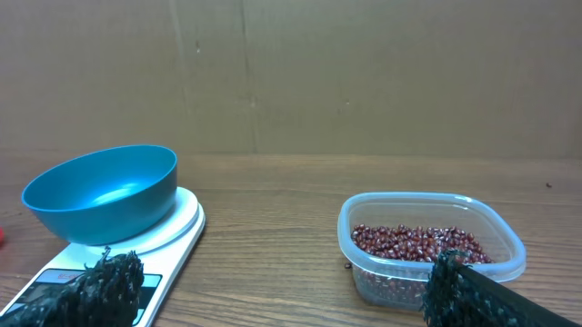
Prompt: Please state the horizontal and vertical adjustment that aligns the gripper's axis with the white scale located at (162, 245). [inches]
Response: Left: 5.9 in / down: 6.4 in

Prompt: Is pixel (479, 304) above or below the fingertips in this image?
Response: Below

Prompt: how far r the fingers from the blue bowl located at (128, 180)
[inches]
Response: 16.5 in

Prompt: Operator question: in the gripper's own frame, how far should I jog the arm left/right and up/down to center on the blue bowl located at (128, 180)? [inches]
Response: Left: 9.5 in / down: 5.3 in

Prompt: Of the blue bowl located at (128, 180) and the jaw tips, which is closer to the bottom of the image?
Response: The jaw tips

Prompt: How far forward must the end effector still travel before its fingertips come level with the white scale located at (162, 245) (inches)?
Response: 7.9 in

